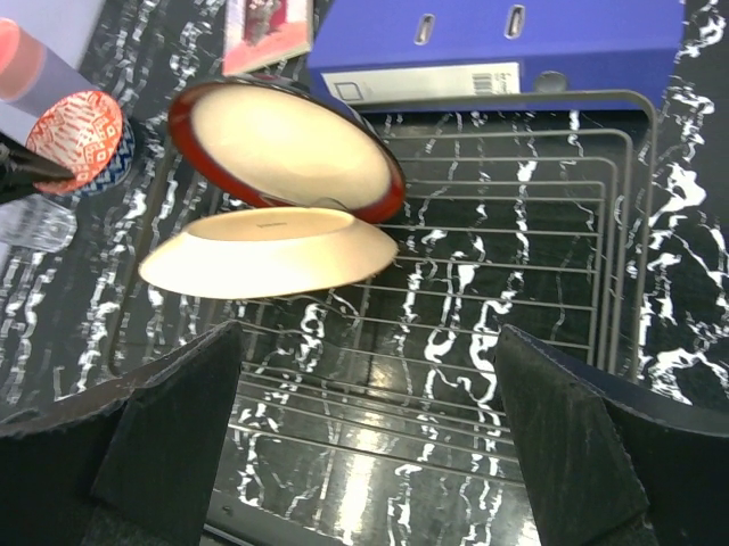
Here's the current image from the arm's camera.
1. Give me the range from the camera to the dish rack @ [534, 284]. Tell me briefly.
The camera is 15.0 inches from the dish rack @ [534, 284].
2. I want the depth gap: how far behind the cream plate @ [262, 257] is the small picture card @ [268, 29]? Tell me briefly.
It's 11.0 inches deeper.
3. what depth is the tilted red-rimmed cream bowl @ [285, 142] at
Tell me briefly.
It's 13.9 inches away.
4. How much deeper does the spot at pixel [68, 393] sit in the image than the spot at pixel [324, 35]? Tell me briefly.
Just about 3.8 inches.
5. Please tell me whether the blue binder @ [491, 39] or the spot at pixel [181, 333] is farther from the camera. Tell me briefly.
The spot at pixel [181, 333], it's more distant.
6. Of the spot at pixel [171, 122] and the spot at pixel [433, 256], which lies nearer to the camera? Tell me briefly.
The closer one is the spot at pixel [171, 122].
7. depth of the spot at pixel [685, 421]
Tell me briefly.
It's 2.8 inches away.
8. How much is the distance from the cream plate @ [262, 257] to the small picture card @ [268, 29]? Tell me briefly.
That's roughly 16.5 inches.
